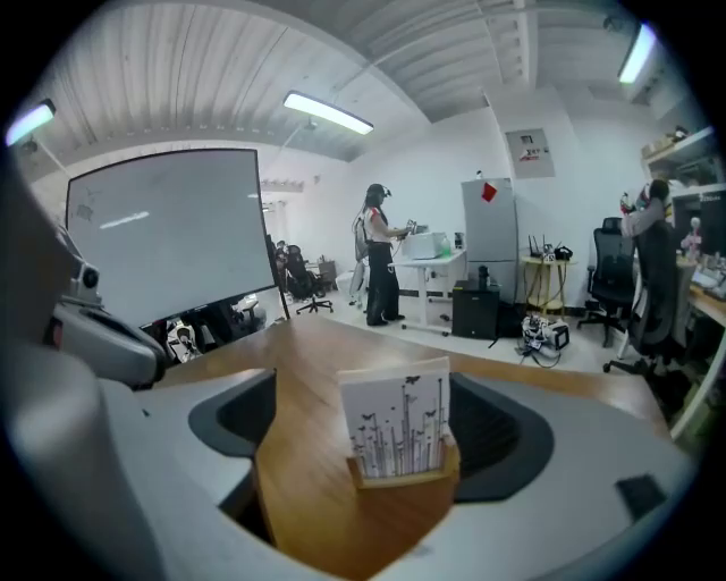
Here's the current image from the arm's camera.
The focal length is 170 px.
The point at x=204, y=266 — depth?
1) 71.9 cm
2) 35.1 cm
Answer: 1) 71.9 cm
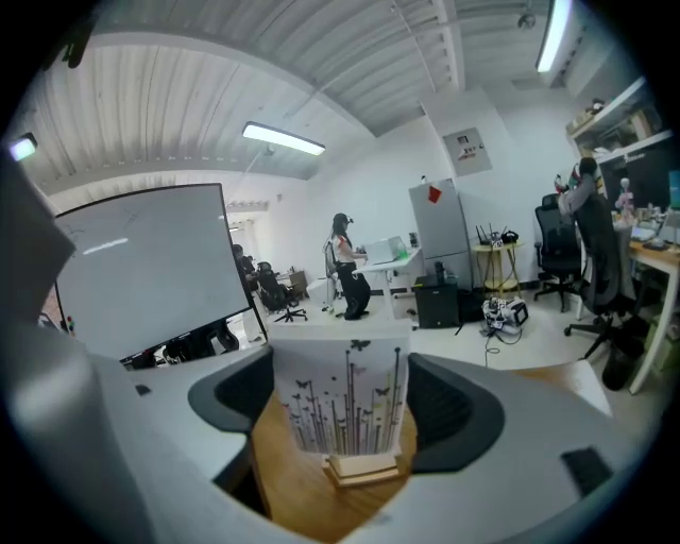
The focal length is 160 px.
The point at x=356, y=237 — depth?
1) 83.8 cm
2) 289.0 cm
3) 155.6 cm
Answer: 2) 289.0 cm
